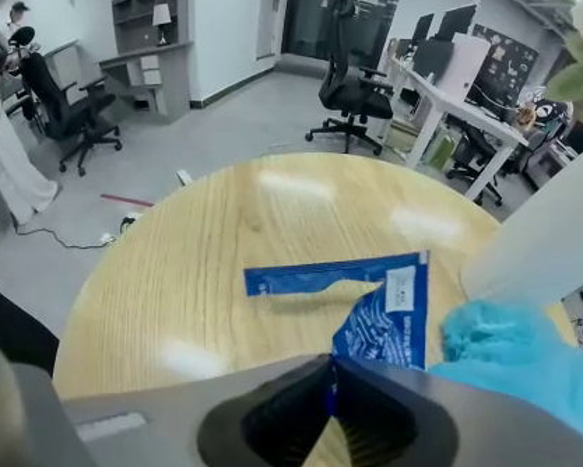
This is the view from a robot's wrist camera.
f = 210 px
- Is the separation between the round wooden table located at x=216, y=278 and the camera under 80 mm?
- no
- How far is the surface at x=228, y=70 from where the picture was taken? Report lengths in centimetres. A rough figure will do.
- That's 228 cm.
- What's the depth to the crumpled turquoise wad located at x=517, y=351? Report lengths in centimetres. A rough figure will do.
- 7 cm or so.
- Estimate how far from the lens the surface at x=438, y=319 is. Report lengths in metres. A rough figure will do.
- Somewhere near 0.15 m.
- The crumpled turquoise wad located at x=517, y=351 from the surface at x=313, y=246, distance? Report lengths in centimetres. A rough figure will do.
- Around 18 cm, point to point.
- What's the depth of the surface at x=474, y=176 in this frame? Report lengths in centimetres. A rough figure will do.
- 160 cm or so.
